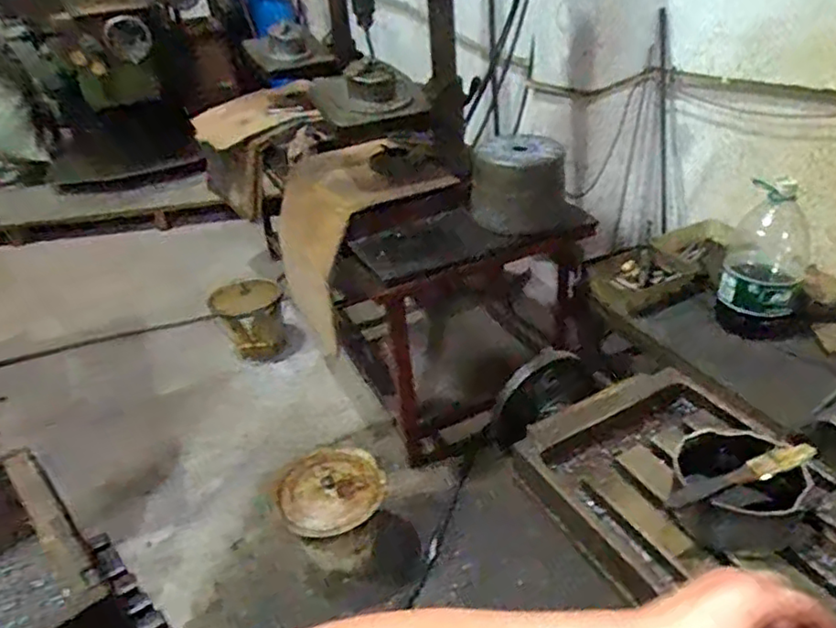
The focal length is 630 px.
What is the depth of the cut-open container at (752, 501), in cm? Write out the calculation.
Opposite edges: (667, 499), (811, 499)
Real span: about 13.3 cm
Span in the image = 811 - 667 = 144 px
Distance = focal length * real span / span in the image = 630 * 13.3 / 144 = 58.2 cm
